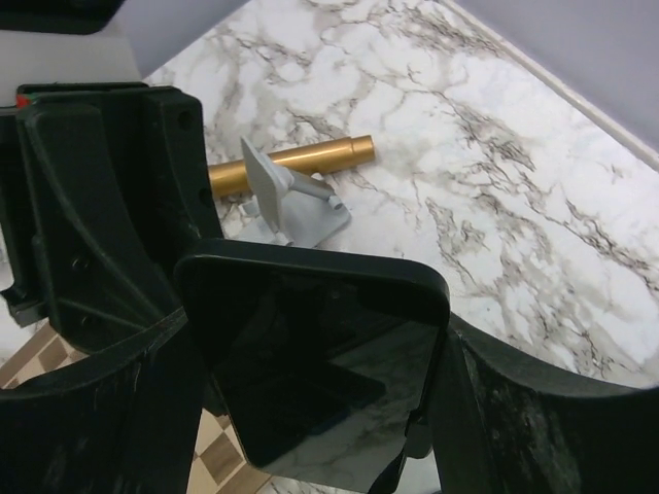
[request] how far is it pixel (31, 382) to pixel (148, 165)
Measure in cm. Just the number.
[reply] 11.5
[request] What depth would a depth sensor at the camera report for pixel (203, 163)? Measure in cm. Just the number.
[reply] 17.4
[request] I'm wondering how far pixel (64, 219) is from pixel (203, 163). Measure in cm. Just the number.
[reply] 5.7
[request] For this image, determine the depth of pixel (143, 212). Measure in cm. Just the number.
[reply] 17.8
